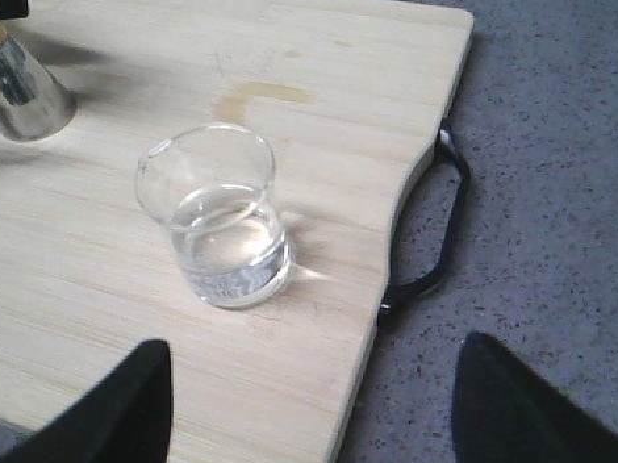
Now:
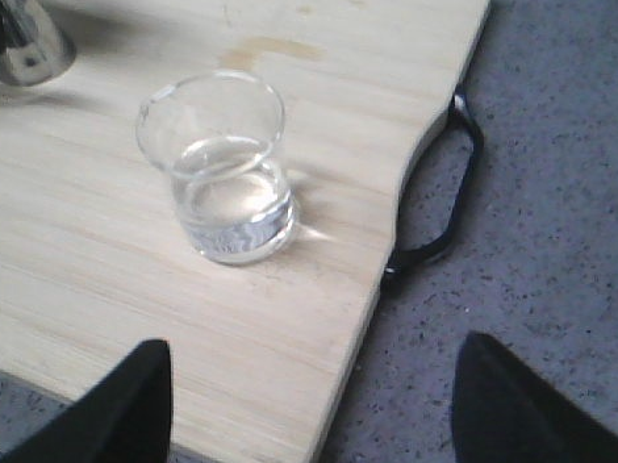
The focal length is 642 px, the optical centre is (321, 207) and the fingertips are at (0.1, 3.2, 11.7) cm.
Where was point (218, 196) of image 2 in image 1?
[216, 243]
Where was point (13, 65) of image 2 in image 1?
[16, 121]
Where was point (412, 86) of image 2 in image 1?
[399, 123]
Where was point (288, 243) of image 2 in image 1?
[286, 285]
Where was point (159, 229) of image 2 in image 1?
[161, 278]
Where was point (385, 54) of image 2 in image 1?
[372, 93]
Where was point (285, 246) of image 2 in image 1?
[283, 288]
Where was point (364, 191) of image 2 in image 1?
[357, 229]
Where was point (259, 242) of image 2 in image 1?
[257, 286]
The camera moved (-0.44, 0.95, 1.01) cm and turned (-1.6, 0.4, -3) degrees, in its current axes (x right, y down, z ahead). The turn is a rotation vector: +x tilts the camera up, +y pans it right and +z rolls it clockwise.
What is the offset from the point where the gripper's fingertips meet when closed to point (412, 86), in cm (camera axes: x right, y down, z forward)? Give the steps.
Match in image 1: (399, 123)
Lens distortion: small
With the camera's turn undone = (399, 123) rotated by (1.6, -0.4, 3) degrees = (400, 109)
Shift in y = 109 - 86 = 23 px
Pixels from centre = 109 - 207 = -98 px
Depth = (focal length * move down - pixels from centre * move ahead) / shift = (642 * 0.95 - (-98) * 1.01) / 23 = (609.9 - (-98.98)) / 23 = 708.88 / 23 = 30.8 cm
Right of the camera = (x - centre x) * depth / focal length = (412 - 321) * 30.8 / 642 = 4.4 cm
Down from the camera = (y - centre y) * depth / focal length = (86 - 207) * 30.8 / 642 = -5.8 cm
From the fingertips = (right, down, depth) - fingertips = (4.4, -5.8, 30.8) - (0.1, 3.2, 11.7) = (4.3, -9.0, 19.1) cm
Is that point where the fingertips would close? no
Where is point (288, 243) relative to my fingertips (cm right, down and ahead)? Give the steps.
Match in image 1: (286, 285)
Lens distortion: small
With the camera's turn undone = (286, 285) rotated by (1.6, -0.4, 3) degrees = (278, 265)
Shift in y = 265 - 243 = 22 px
Pixels from centre = 265 - 207 = 58 px
Depth = (focal length * move down - pixels from centre * move ahead) / shift = (642 * 0.95 - 58 * 1.01) / 22 = (609.9 - 58.58) / 22 = 551.32 / 22 = 25.1 cm
Right of the camera = (x - centre x) * depth / focal length = (288 - 321) * 25.1 / 642 = -1.3 cm
Down from the camera = (y - centre y) * depth / focal length = (243 - 207) * 25.1 / 642 = 1.4 cm
From the fingertips = (right, down, depth) - fingertips = (-1.3, 1.4, 25.1) - (0.1, 3.2, 11.7) = (-1.4, -1.8, 13.4) cm
Is that point where the fingertips would close? no
